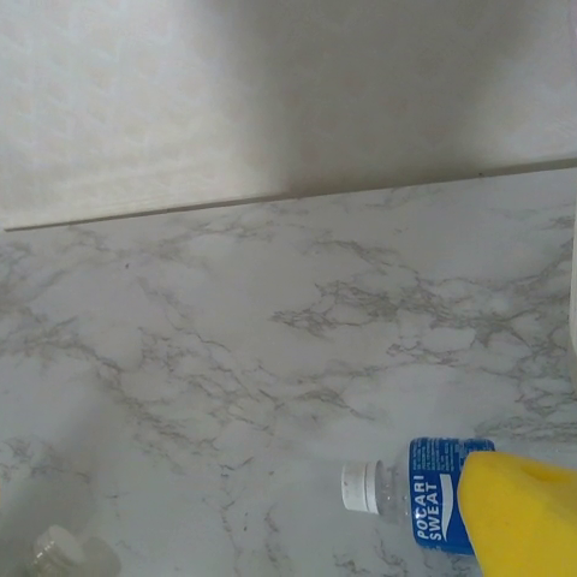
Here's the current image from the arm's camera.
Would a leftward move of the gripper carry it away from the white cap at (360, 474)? yes
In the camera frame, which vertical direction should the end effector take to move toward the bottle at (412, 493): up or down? down
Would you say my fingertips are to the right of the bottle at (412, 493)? no
